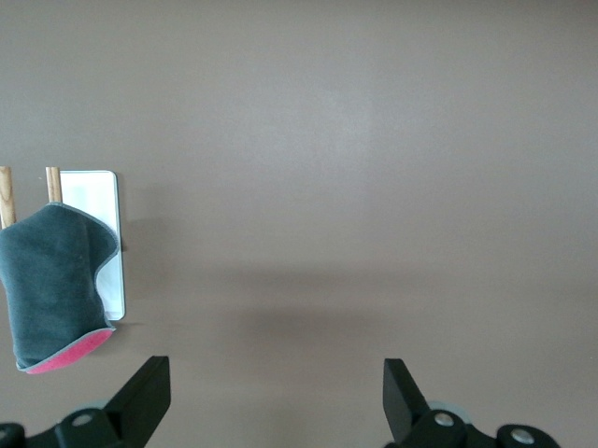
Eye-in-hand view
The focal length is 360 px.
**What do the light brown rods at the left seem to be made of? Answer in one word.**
Wood

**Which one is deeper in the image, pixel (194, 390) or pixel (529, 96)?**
Pixel (194, 390).

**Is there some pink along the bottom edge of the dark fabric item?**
Yes, there is pink.

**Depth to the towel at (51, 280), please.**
47.2 cm.

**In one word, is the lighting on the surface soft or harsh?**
Soft

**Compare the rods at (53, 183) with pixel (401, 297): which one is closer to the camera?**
The rods at (53, 183).

